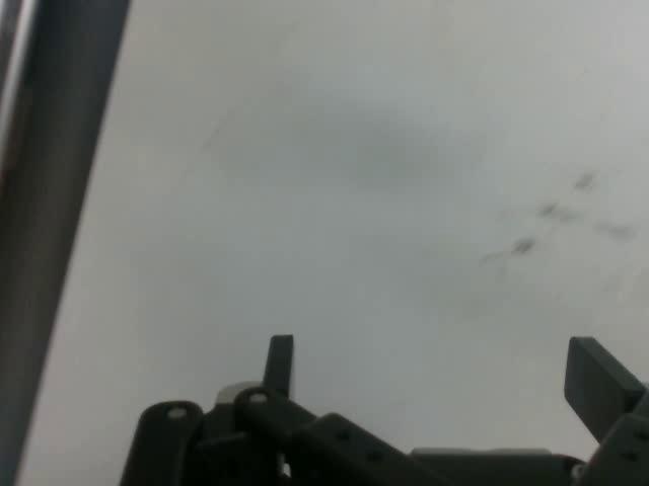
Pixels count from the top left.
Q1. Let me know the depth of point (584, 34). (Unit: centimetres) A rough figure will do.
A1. 31 centimetres

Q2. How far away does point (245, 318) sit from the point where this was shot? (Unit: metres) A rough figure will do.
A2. 0.32 metres

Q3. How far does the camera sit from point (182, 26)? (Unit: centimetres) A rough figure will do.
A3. 33 centimetres

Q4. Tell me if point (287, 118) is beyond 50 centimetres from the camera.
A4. no

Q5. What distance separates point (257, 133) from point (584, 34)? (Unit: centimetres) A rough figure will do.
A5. 17 centimetres

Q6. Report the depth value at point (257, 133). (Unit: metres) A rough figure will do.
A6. 0.32 metres

